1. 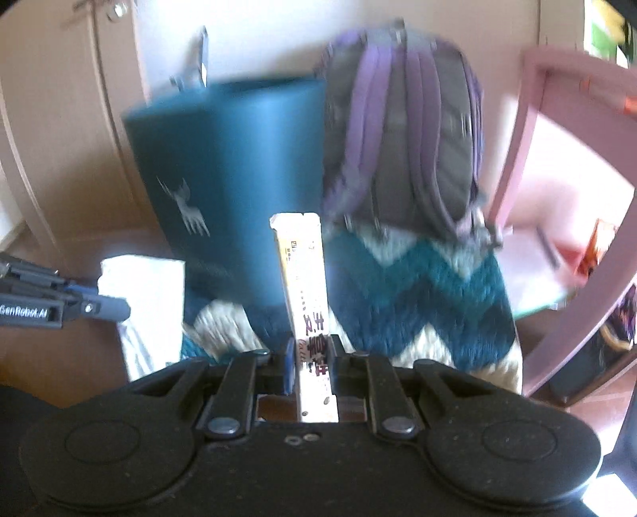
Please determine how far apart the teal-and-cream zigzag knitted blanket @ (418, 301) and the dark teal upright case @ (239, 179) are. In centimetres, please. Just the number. 30.7
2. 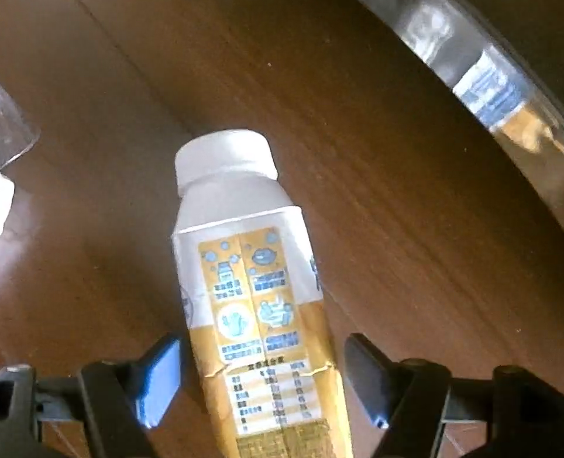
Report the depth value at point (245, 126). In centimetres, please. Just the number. 20.8
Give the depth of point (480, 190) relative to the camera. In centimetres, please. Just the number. 21.4
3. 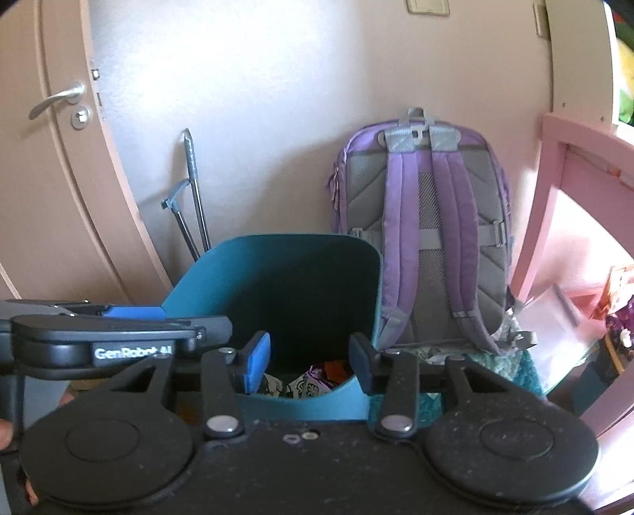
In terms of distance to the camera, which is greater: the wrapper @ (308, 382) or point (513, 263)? point (513, 263)
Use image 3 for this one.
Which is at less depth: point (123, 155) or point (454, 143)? point (454, 143)
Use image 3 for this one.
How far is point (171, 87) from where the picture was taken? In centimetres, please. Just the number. 49.3
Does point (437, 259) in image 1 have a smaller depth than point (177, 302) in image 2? no
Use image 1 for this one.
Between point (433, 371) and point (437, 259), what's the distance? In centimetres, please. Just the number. 44.9
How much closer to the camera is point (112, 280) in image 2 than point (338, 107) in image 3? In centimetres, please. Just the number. 31.6
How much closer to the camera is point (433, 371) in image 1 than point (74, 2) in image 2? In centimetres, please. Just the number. 13.5
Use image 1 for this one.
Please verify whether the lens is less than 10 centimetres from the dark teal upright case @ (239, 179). no
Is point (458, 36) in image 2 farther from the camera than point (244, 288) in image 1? no
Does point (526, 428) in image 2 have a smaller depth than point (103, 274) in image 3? yes
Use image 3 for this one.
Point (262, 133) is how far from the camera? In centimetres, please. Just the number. 55.1
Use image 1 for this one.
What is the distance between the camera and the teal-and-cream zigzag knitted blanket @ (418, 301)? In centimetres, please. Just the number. 42.3
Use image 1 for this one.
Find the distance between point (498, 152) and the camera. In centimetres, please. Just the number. 59.3
